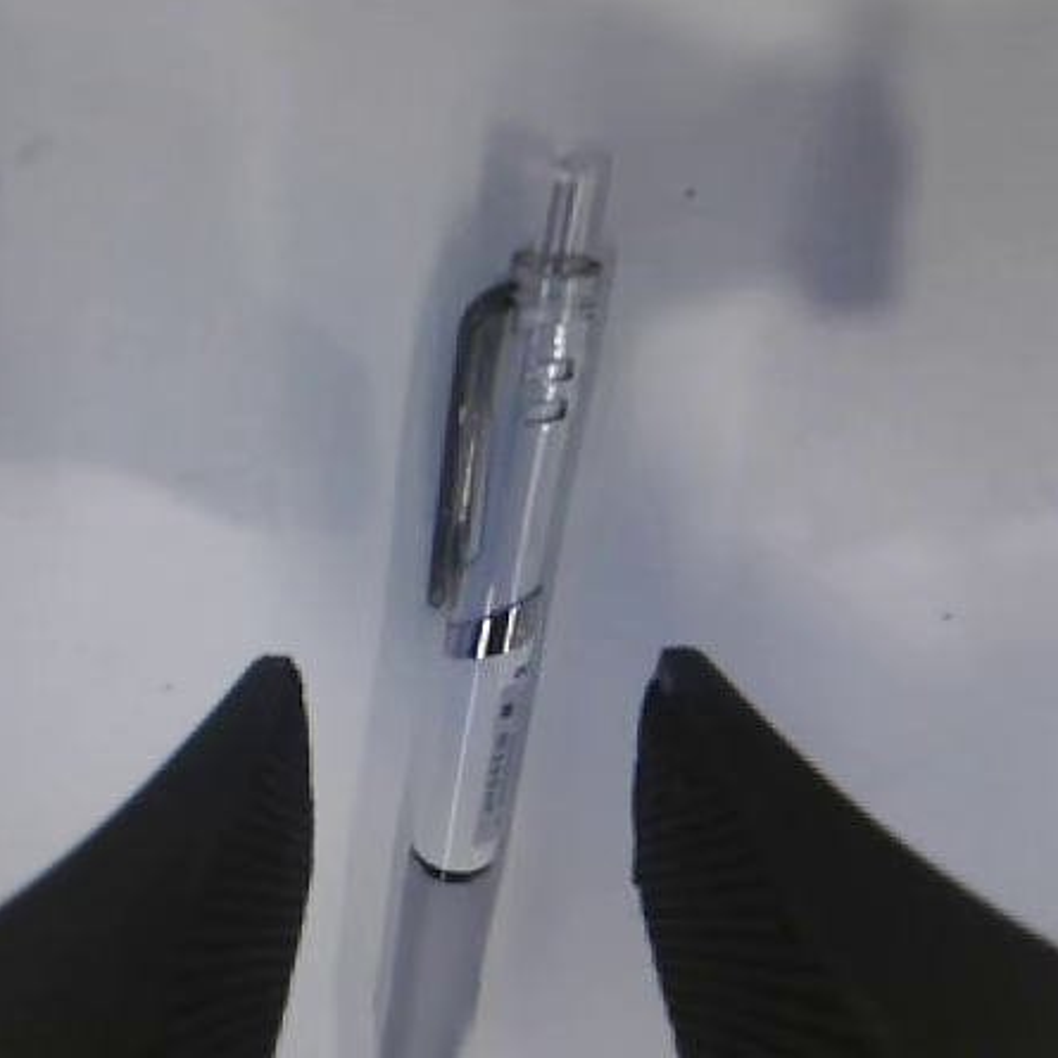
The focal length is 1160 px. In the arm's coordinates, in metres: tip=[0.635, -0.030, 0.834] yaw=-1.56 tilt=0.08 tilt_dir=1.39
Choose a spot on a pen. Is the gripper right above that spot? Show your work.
Pen: at (526, 345)
Going straight down, the gripper lands at: (477, 555)
Error right in the picture ≈ 0.005 m
Error up in the picture ≈ 0.027 m
Picture right, in the arm's axes = (cos(yaw), sin(yaw)) = (cos(-1.56), sin(-1.56)) = (0.011, -1.000)
Picture up, in the arm's axes = (-sin(yaw), cos(yaw)) = (1.000, 0.011)
Move = error right · picture right + error up · picture up = 0.005 · (0.011, -1.000) + 0.027 · (1.000, 0.011) = (0.027, -0.005) m
Goal = tip + move = (0.635, -0.030) + (0.027, -0.005) = (0.662, -0.035) m
Distance to move = √(0.027² + (-0.005)²) = 0.027 m
Lined up (within 0.02 m)? 0.027 ≥ 0.02, so no
